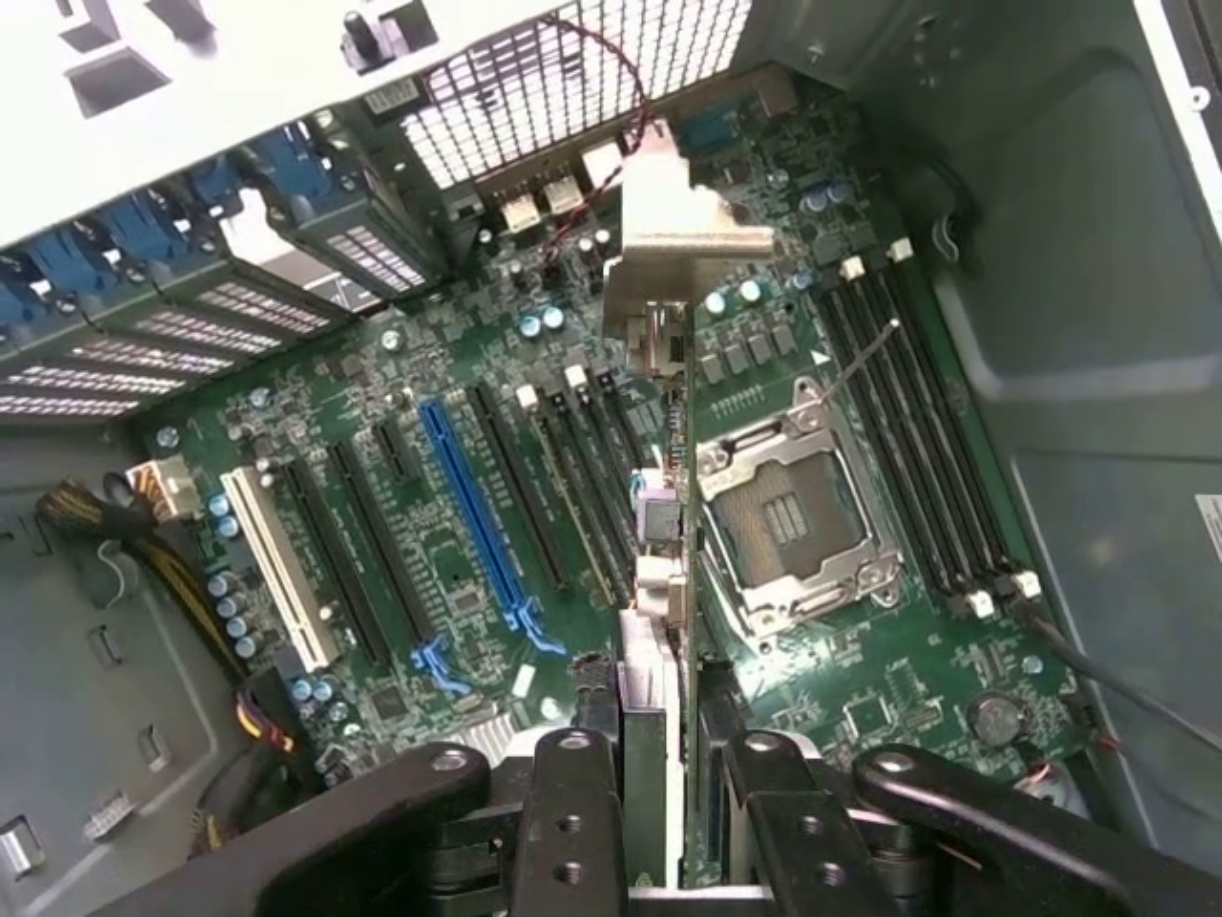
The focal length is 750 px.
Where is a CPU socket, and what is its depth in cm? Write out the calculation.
Pixel: (799, 545)
Edges: (750, 426), (822, 613)
Apparent size = sqrt((822 - 750)**2 + (613 - 426)**2) = 200 px
True size ~ 8.3 cm
Depth = focal length * true size / apparent size = 750 * 8.3 / 200 = 31.1 cm
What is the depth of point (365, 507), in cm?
30.2
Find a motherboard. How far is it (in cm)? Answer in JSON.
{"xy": [430, 467], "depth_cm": 30.8}
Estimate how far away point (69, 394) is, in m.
0.247
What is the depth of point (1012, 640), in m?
0.316
